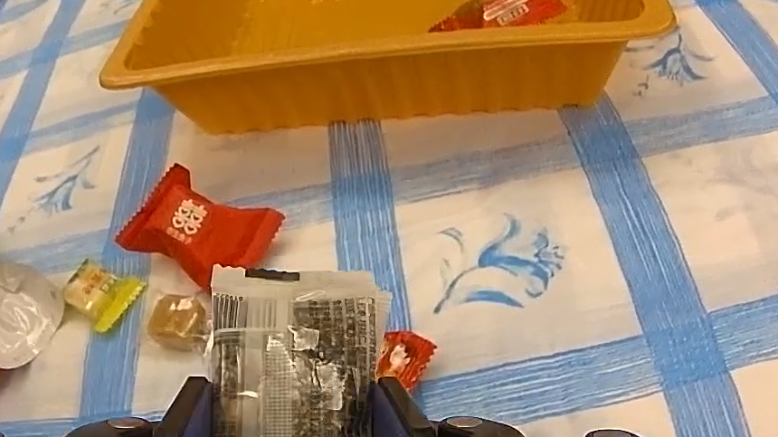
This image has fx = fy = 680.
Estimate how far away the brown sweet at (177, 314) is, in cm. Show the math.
Physical span ≈ 2.4 cm
Opposite edges: (177, 294), (177, 350)
Span in the image = 350 − 294 = 56 px
Depth = focal length × physical span ÷ span in the image = 680 × 2.4 ÷ 56 = 29.1 cm
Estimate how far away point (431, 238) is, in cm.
29.1
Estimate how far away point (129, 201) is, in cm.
36.4
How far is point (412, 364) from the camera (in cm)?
24.2
